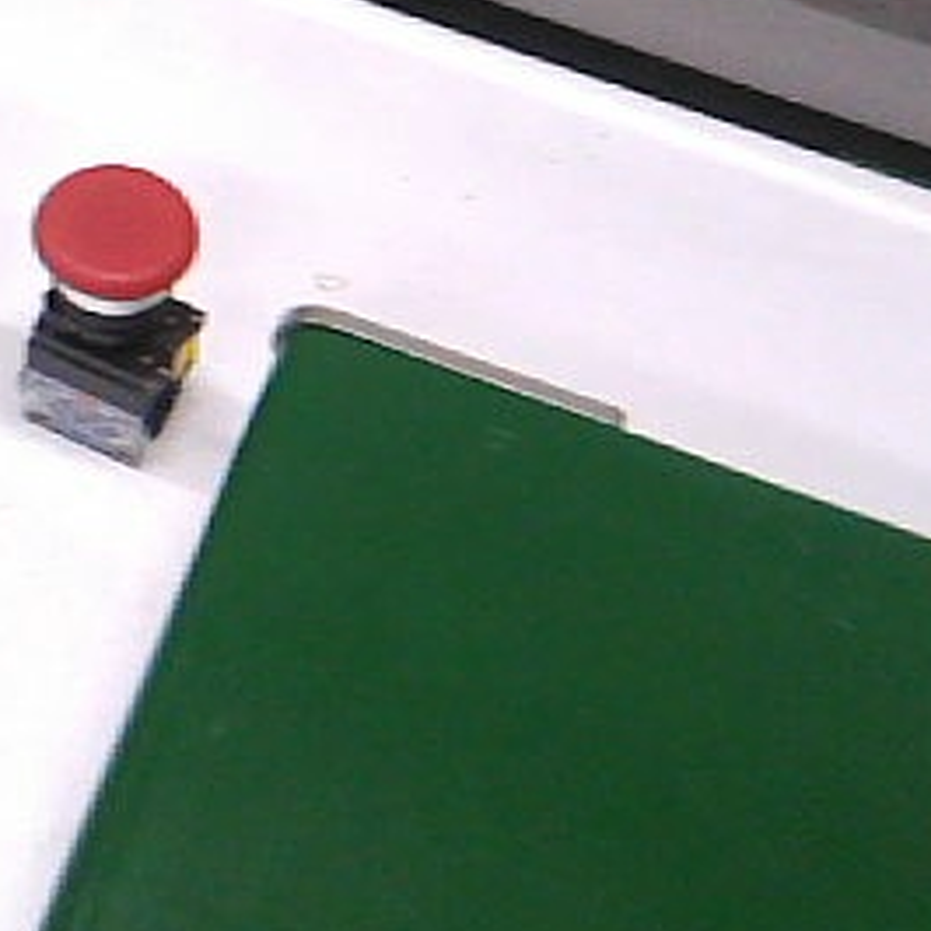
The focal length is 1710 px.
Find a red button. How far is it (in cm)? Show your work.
Pixel: (117, 229)
Edge pixels: (36, 232), (197, 232)
Apparent size = 197 - 36 = 161 px
Physical size ~ 3.6 cm
Distance = focal length * physical size / apparent size = 1710 * 3.6 / 161 = 38.2 cm
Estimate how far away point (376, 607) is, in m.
0.35
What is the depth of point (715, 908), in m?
0.32
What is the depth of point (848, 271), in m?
0.52
